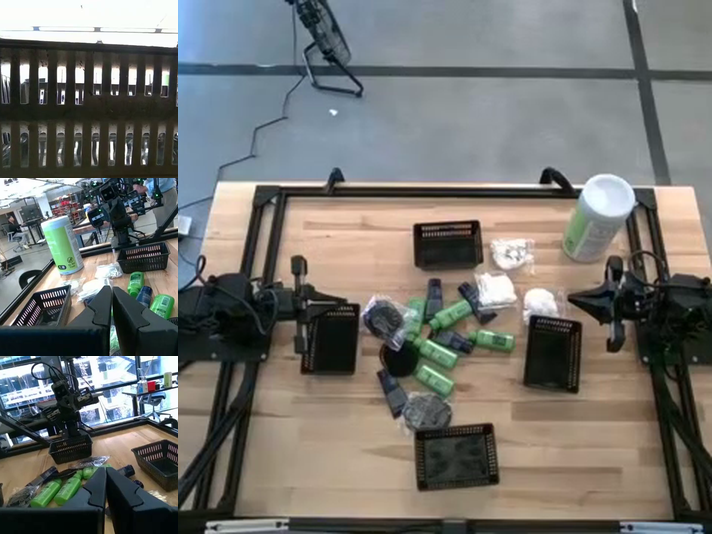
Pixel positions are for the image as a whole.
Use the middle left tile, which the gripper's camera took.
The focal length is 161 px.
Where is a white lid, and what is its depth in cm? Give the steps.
Location: (55, 222)
Edges: (41, 227), (68, 219)
Apparent size = √((68 - 41)² + (227 - 219)²) = 28 px
Real size ≈ 10.3 cm
Depth = focal length · real size / apparent size = 161 · 10.3 / 28 = 59.2 cm
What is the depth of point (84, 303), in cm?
40.3
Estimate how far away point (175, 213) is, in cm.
66.3
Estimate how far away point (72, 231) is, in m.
0.62
